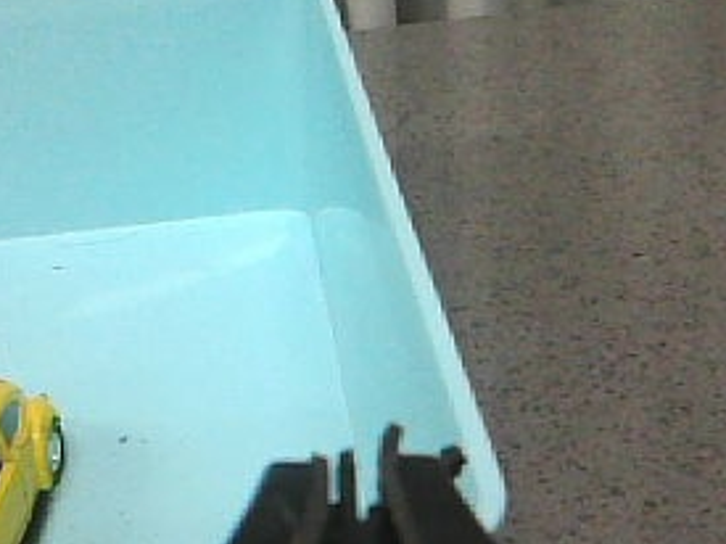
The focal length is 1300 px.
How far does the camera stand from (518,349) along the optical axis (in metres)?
0.408

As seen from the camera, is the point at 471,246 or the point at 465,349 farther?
the point at 471,246

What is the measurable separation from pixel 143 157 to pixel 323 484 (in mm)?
376

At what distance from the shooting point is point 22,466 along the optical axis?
0.332 metres

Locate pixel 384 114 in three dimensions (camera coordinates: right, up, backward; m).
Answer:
(0.009, 0.069, -0.573)

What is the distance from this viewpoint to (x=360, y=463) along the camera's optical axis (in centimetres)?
35.2

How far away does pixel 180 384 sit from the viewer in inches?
15.68

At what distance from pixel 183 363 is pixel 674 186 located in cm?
20.7

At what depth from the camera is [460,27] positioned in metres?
0.660

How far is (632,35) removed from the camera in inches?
25.06

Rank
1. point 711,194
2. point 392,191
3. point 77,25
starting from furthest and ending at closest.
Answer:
point 711,194
point 77,25
point 392,191

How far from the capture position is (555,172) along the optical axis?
51.6 cm

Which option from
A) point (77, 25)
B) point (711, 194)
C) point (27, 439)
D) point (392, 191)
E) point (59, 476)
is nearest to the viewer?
point (392, 191)

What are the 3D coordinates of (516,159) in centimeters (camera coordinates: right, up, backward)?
(6.2, 4.6, -52.7)

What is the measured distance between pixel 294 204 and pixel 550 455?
0.169 m

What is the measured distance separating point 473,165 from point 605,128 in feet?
0.216

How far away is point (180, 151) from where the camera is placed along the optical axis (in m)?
0.476

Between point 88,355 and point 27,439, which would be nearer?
point 27,439

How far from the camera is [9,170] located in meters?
0.471

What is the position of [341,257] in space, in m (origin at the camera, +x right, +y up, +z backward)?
(-0.006, 0.004, -0.374)

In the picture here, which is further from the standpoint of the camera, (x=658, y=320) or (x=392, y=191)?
(x=658, y=320)

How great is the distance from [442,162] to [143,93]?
0.129m

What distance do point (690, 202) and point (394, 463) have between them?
1.289 feet
